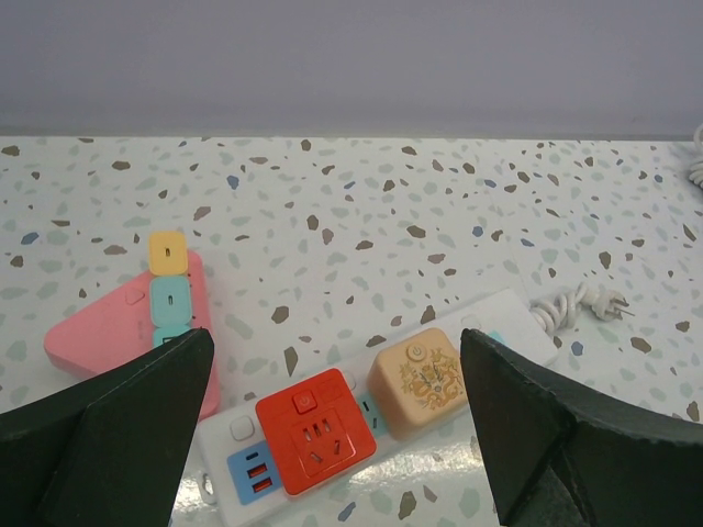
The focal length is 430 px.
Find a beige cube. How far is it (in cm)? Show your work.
Location: (415, 379)
Opposite edges: (400, 344), (438, 420)
Apparent size = √((438 − 400)² + (420 − 344)²) = 85 px
Physical size ≈ 5.5 cm
Depth = focal length × physical size ÷ apparent size = 430 × 5.5 ÷ 85 = 27.8 cm
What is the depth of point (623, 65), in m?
0.54
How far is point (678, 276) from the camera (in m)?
0.48
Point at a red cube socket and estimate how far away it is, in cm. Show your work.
Location: (319, 434)
Opposite edges: (291, 386), (335, 474)
Apparent size = √((335 − 291)² + (474 − 386)²) = 98 px
Physical size ≈ 5.8 cm
Depth = focal length × physical size ÷ apparent size = 430 × 5.8 ÷ 98 = 25.4 cm
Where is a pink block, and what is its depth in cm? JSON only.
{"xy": [108, 334], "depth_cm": 31.8}
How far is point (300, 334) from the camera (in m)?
0.39
